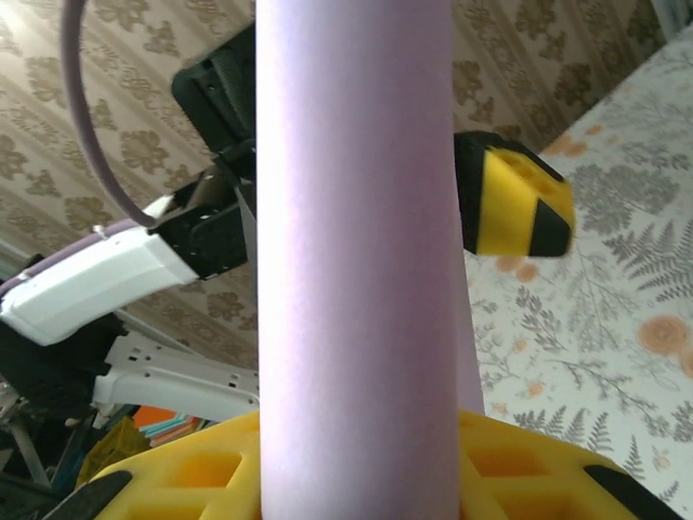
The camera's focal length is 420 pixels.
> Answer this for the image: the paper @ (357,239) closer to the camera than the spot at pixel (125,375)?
yes
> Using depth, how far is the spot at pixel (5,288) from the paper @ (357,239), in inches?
16.8 inches
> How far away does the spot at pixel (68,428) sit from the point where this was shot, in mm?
3282 millimetres
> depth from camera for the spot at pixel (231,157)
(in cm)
26.9 centimetres
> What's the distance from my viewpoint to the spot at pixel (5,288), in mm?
360 millimetres
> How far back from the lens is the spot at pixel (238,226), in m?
0.283 metres
